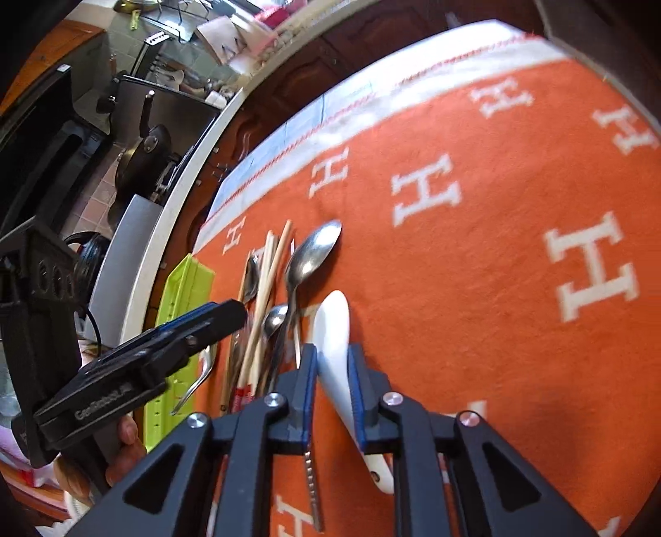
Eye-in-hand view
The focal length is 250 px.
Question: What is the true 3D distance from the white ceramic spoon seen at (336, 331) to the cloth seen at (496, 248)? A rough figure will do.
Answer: 4 in

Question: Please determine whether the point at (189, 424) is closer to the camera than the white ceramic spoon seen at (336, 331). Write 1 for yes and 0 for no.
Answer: 1

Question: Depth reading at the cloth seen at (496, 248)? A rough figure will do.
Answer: 4 in

